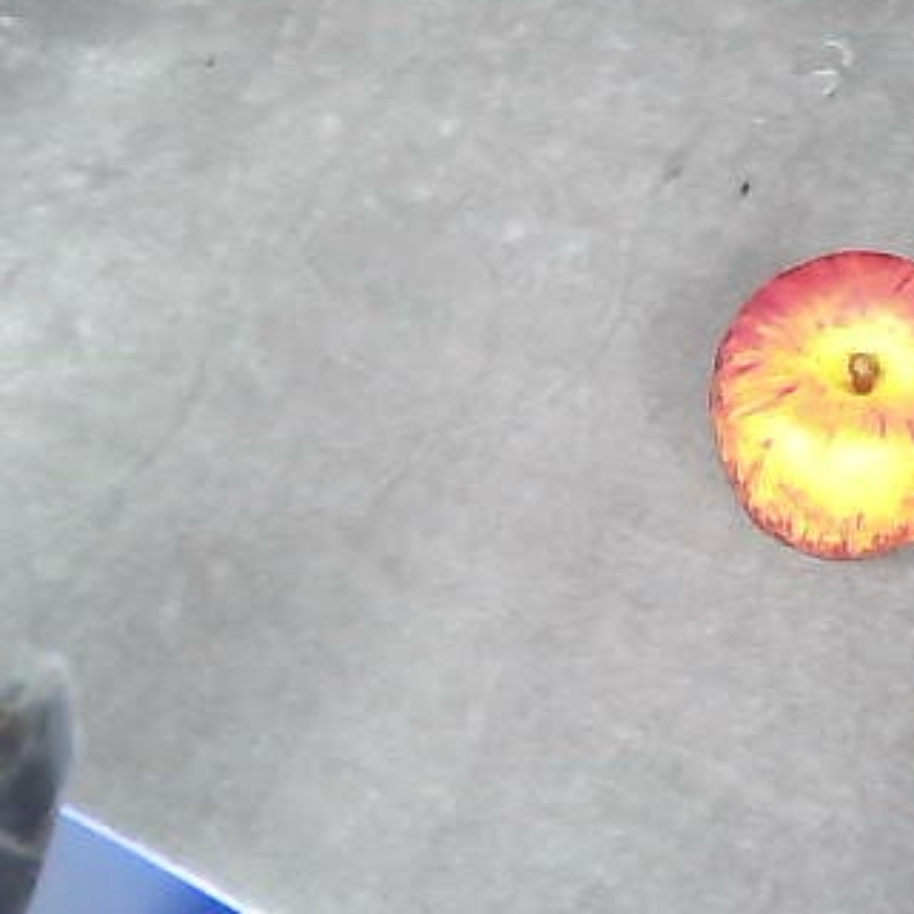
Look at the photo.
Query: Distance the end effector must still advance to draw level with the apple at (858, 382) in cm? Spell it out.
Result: seventeen centimetres
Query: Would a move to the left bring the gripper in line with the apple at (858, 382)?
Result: no
